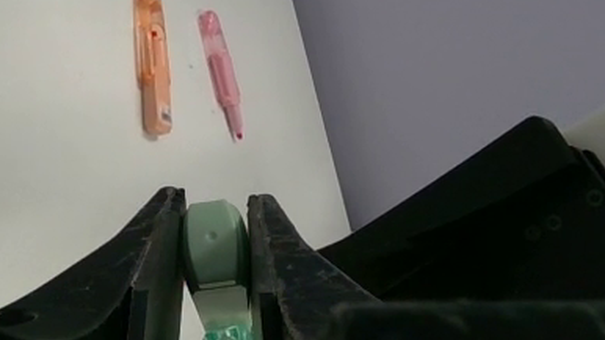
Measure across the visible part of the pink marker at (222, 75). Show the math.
Actual size ≈ 11.9 cm
Edges: (206, 11), (239, 140)
Size in pixels = √((239 - 206)² + (140 - 11)²) = 133 px
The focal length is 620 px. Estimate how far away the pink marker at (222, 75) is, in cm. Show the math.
Distance from the camera = focal length · actual size / size in pixels = 620 · 11.9 / 133 = 55.5 cm
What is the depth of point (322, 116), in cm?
86.2
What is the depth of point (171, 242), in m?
0.11
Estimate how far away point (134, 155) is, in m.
0.42
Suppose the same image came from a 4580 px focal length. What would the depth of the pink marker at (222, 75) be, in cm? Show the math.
Distance from the camera = focal length · actual size / size in pixels = 4580 · 11.9 / 133 = 409.8 cm
